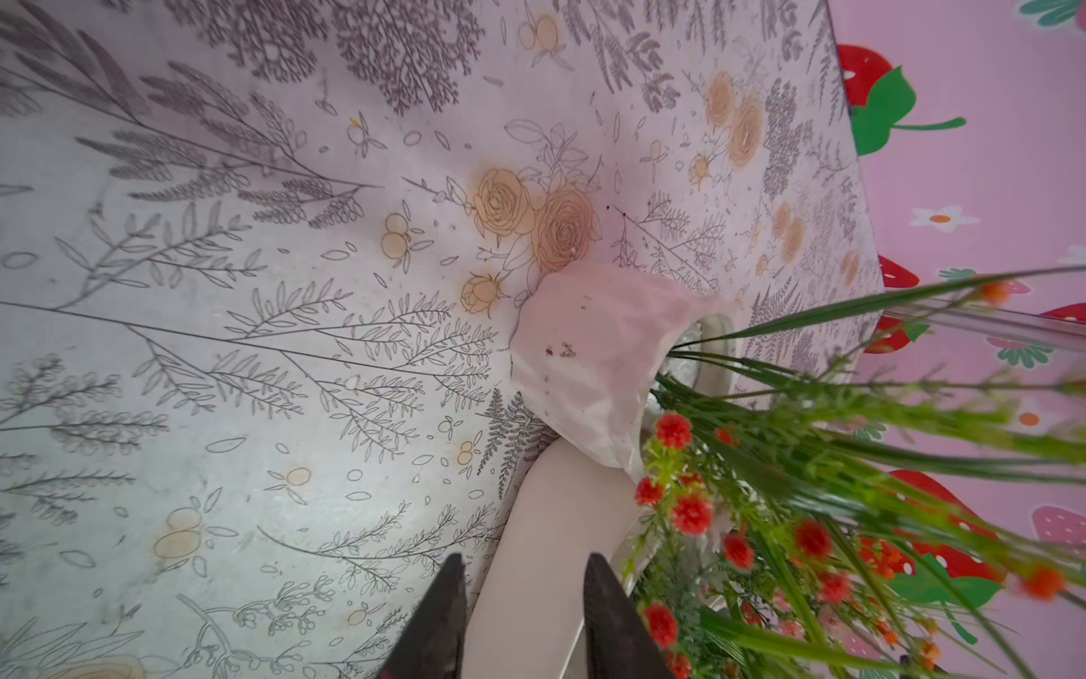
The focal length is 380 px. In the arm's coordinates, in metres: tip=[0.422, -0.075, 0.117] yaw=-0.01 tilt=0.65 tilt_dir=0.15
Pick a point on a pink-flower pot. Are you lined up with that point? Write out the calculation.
Pink-flower pot: at (605, 319)
Spot straight below the gripper: (394, 404)
Error right in the picture ≈ 0.075 m
Error up in the picture ≈ 0.036 m
Picture right, in the arm's axes = (cos(yaw), sin(yaw)) = (cos(-0.01), sin(-0.01)) = (1.000, -0.010)
Picture up, in the arm's axes = (-sin(yaw), cos(yaw)) = (0.010, 1.000)
Move = error right * picture right + error up * picture up = 0.075 * (1.000, -0.010) + 0.036 * (0.010, 1.000) = (0.075, 0.035) m
New position = tip + move = (0.422, -0.075) + (0.075, 0.035) = (0.497, -0.040) m
Distance to move = sqrt(0.075^2 + 0.035^2) = 0.083 m
Lined up (within 0.02 m)? 0.083 >= 0.02, so no
